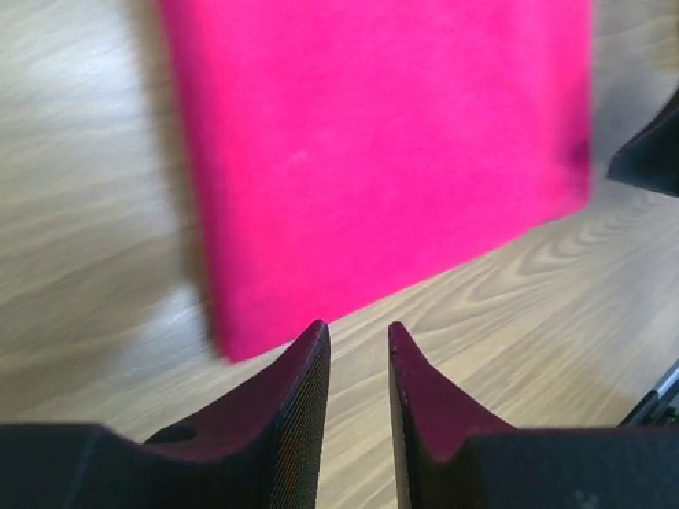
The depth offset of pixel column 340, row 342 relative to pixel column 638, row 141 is -4.1 centimetres.
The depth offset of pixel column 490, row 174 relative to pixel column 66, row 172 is 10.8 centimetres.
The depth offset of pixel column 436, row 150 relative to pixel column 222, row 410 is 14.8 centimetres.
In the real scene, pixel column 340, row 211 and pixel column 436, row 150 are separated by 5.9 centimetres, point to point.
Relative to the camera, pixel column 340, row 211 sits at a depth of 20.5 centimetres.
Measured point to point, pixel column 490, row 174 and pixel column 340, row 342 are 11.1 centimetres apart.
